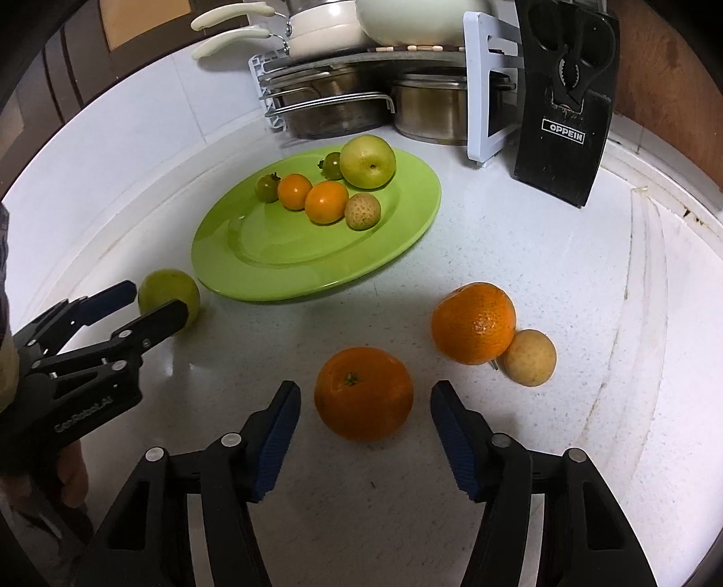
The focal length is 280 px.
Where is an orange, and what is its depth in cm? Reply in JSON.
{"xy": [365, 392], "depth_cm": 10.1}
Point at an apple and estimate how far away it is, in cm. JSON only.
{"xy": [367, 161], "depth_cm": 20.5}
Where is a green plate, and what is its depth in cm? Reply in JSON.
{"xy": [252, 251], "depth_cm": 20.9}
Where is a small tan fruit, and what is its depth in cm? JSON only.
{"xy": [528, 359], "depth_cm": 10.9}
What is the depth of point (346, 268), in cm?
16.3
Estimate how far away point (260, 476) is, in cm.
6.4
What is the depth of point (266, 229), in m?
0.23
